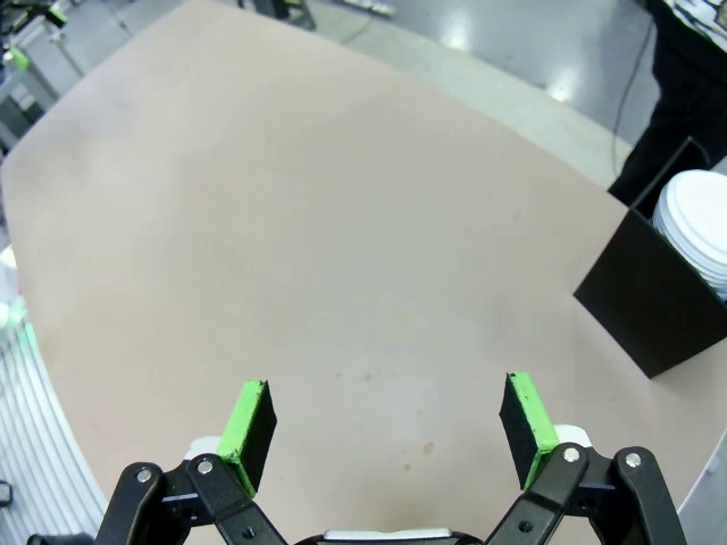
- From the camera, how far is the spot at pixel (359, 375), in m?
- 0.348 meters from the camera.
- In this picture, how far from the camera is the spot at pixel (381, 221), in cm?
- I'd estimate 40.8 centimeters.
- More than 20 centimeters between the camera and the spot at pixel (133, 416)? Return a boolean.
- true
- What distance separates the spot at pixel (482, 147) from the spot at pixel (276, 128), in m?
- I get 0.253 meters.
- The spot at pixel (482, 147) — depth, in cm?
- Roughly 42.9 centimeters from the viewpoint.
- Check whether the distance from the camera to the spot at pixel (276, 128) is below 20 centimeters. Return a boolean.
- false
